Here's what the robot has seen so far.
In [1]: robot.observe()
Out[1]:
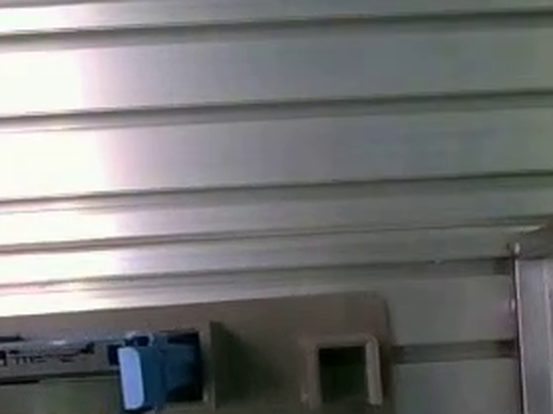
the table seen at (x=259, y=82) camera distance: 0.39 m
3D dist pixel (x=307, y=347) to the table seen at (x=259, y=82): 0.13 m
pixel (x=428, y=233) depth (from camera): 0.37 m
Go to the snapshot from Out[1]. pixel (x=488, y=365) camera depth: 0.36 m
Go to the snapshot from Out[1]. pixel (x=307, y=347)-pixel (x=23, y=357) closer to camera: pixel (x=23, y=357)
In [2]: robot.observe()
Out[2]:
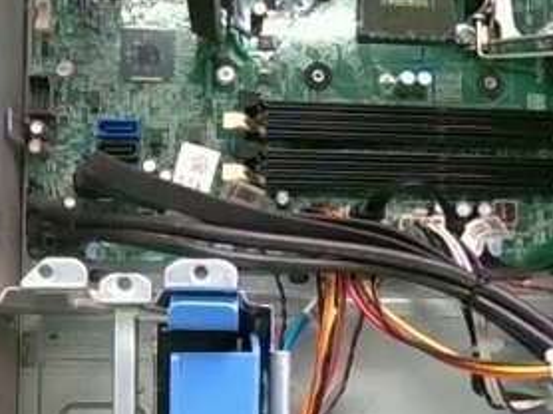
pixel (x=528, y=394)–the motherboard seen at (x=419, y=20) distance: 0.16 m
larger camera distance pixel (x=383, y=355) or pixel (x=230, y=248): pixel (x=383, y=355)
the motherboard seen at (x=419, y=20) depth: 0.35 m
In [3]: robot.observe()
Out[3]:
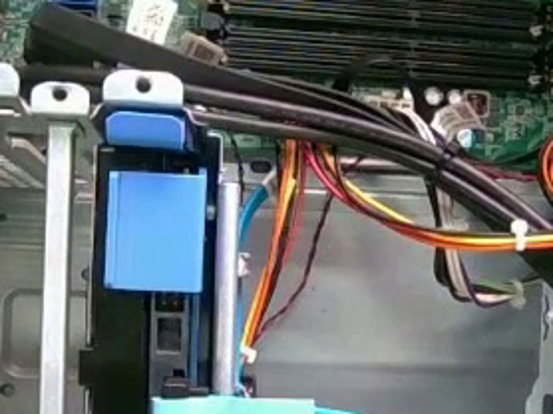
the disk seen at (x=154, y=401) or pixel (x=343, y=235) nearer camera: the disk seen at (x=154, y=401)
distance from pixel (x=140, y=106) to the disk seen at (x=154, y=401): 0.06 m
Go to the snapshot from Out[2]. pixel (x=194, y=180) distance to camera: 0.26 m
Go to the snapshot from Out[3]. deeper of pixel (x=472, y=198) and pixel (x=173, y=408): pixel (x=472, y=198)
